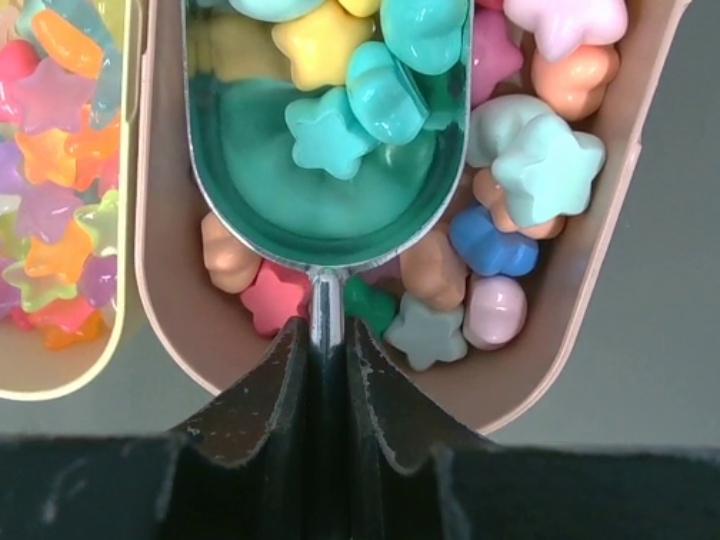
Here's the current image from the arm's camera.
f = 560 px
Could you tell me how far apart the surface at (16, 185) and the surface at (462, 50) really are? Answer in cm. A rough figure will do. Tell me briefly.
About 13 cm.
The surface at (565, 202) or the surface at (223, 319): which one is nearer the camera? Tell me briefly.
The surface at (565, 202) is closer.
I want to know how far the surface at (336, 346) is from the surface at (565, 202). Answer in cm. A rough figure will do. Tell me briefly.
About 7 cm.
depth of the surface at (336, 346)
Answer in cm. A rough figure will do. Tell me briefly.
Its depth is about 12 cm.
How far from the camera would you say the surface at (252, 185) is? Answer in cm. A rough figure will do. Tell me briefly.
Estimated at 13 cm.
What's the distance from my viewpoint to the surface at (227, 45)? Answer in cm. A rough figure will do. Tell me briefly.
Looks like 12 cm.
